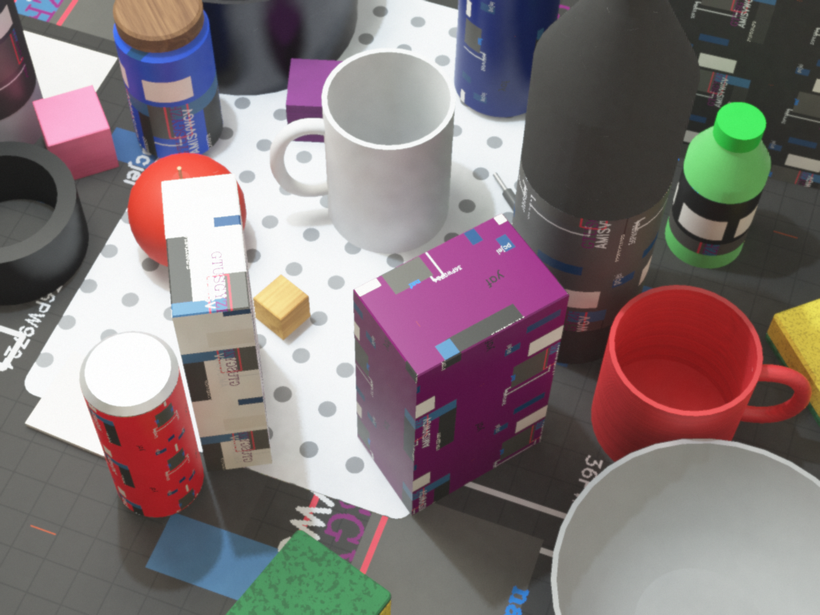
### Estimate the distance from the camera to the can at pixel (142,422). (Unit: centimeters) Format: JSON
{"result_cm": 75}

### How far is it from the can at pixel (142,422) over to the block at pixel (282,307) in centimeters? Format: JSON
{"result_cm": 18}

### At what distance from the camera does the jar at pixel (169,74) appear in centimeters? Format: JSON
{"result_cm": 92}

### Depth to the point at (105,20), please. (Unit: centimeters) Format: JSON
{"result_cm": 108}

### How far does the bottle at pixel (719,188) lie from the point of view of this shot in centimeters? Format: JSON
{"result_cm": 89}

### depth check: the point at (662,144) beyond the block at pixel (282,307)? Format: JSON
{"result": false}

